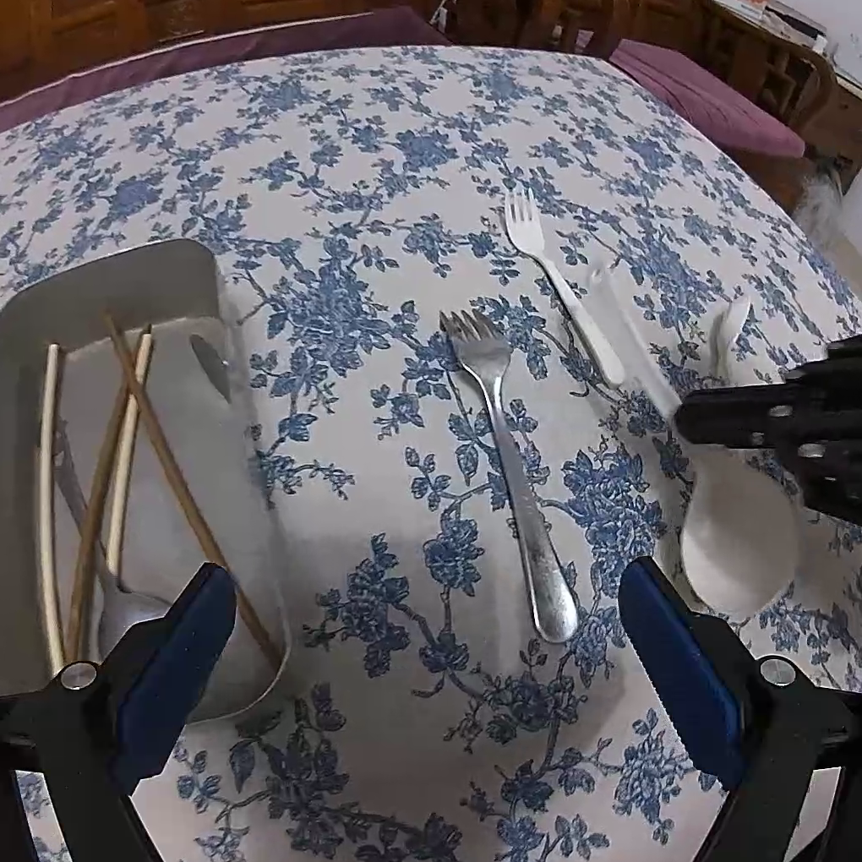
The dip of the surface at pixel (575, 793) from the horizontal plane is 0 degrees.
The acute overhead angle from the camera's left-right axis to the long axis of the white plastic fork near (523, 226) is 79 degrees.
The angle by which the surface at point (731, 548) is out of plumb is 33 degrees.
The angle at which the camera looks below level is 59 degrees.
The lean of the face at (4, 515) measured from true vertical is 0 degrees.
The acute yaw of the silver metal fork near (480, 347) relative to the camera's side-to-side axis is 76 degrees.
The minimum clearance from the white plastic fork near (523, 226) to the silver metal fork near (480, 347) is 2 inches.
